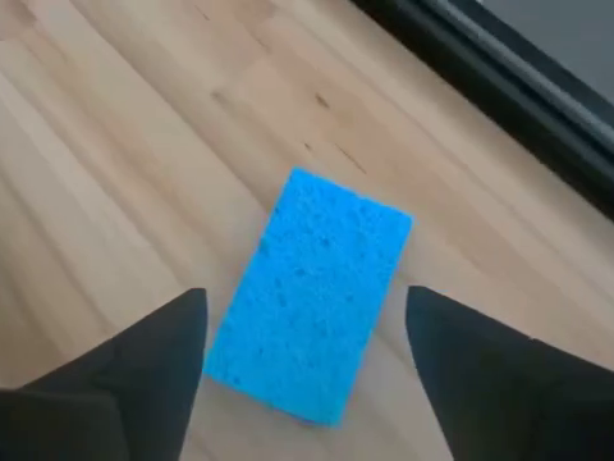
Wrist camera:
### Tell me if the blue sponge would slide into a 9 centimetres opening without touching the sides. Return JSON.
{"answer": true}

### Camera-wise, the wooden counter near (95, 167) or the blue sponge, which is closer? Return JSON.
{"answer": "blue sponge"}

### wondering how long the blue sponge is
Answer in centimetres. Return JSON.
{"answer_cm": 10.2}

